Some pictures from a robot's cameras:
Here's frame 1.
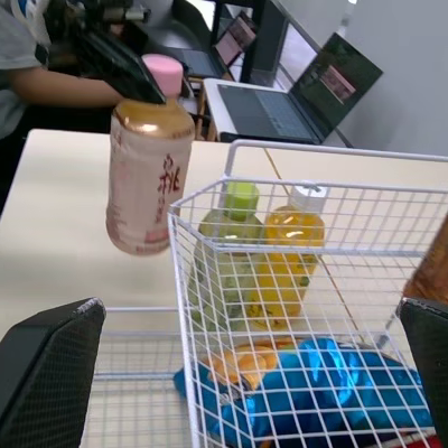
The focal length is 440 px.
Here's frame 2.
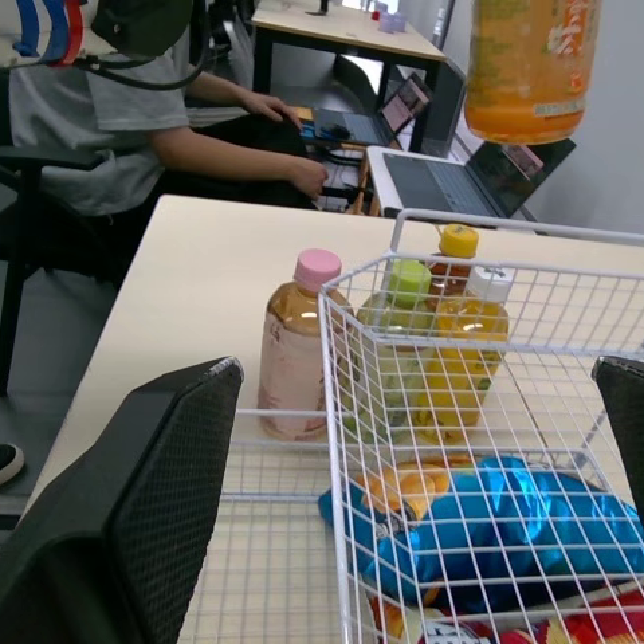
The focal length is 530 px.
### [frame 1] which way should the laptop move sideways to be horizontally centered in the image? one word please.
Left

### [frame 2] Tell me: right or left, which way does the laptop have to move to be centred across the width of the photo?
Left

